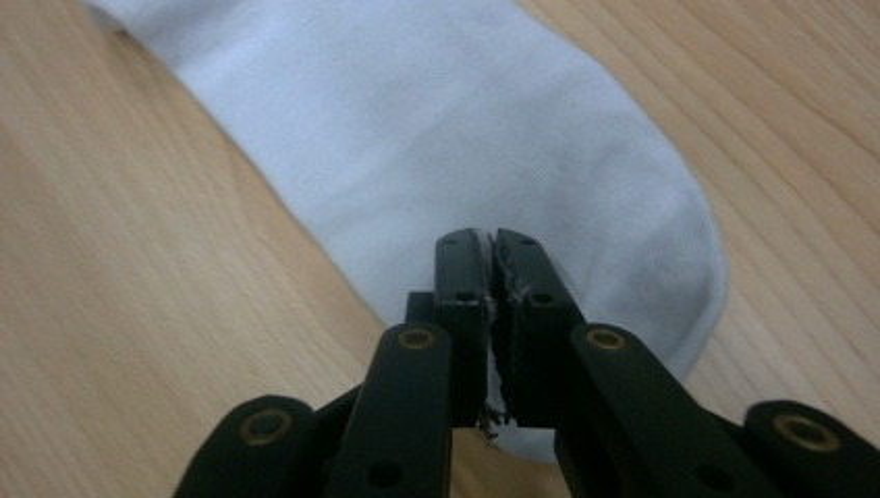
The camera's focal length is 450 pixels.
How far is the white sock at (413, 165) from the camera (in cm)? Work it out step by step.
Actual span ≈ 8.5 cm
Endpoints: (324, 247), (556, 34)
Span in the image = √((556 − 324)² + (247 − 34)²) = 315 px
Distance from the camera = focal length × actual span ÷ span in the image = 450 × 8.5 ÷ 315 = 12.1 cm
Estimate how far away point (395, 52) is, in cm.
12.1
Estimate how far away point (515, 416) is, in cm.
8.0
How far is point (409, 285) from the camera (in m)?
0.102
